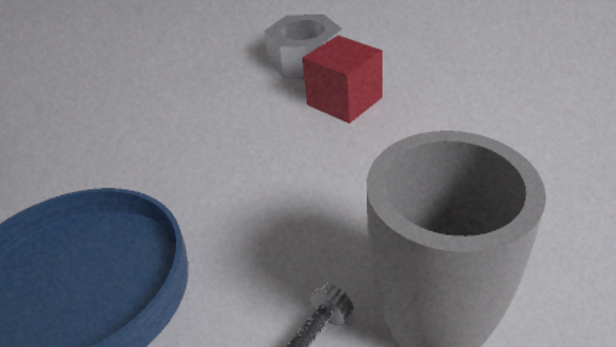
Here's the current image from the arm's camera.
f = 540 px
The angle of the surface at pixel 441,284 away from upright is 1 deg.
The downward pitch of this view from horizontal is 41 deg.
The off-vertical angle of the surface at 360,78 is 0 deg.
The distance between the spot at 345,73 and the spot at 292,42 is 5.7 cm.
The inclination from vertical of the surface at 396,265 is 1 deg.
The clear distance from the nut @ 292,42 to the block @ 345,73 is 1.0 cm.
